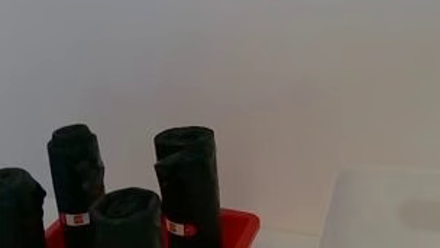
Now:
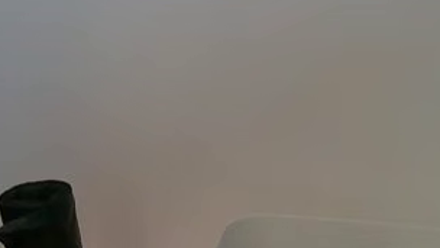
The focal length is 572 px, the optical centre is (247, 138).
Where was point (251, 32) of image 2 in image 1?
[358, 5]
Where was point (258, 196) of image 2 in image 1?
[357, 154]
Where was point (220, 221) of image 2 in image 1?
[321, 177]
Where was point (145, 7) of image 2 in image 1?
out of view
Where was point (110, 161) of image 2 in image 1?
[223, 123]
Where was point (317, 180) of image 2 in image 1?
[412, 139]
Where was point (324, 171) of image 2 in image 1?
[419, 131]
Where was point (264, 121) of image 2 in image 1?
[366, 84]
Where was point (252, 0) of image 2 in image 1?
out of view
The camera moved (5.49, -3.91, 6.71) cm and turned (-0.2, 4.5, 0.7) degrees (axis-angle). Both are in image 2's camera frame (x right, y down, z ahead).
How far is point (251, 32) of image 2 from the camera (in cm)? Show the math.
Match in image 1: (358, 5)
Lens distortion: small
With the camera's turn undone = (358, 5) rotated by (0.2, -4.5, -0.7) degrees = (310, 3)
Parallax in x = 310 - 251 = 59 px
Pixels from centre = 310 - 247 = 63 px
Depth = (focal length · move right - pixels from centre · move ahead) / parallax = (572 · 5.49 - 63 · 6.71) / 59 = (3140.28 - 422.73) / 59 = 2717.55 / 59 = 46.1 cm
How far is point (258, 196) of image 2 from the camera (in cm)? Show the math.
Match in image 1: (357, 154)
Lens distortion: small
With the camera's turn undone = (357, 154) rotated by (0.2, -4.5, -0.7) degrees = (311, 151)
Parallax in x = 311 - 258 = 53 px
Pixels from centre = 311 - 247 = 64 px
Depth = (focal length · move right - pixels from centre · move ahead) / parallax = (572 · 5.49 - 64 · 6.71) / 53 = (3140.28 - 429.44) / 53 = 2710.84 / 53 = 51.1 cm
